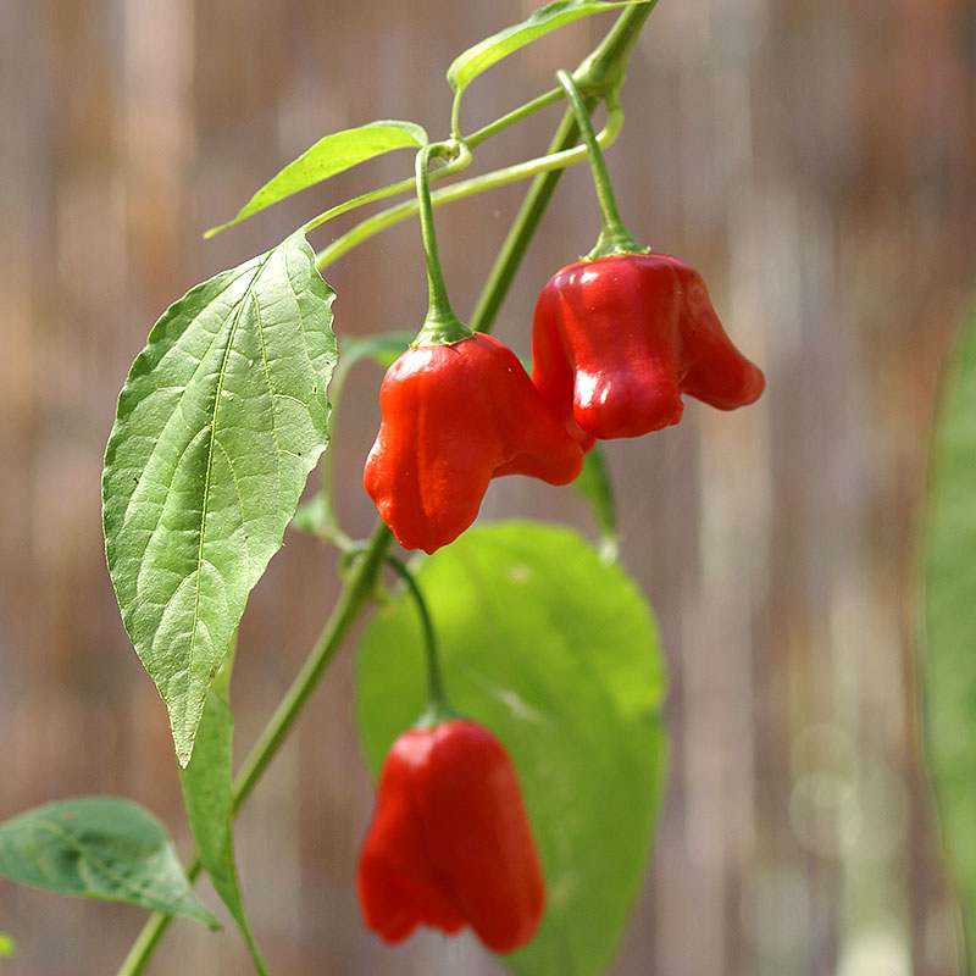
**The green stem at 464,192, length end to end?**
Approximately 7.4 cm

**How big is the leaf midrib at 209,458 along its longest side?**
Approximately 9.9 cm

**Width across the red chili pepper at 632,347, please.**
Approximately 4.6 cm

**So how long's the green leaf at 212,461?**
Approximately 9.9 cm

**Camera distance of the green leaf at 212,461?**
Approximately 37.1 cm

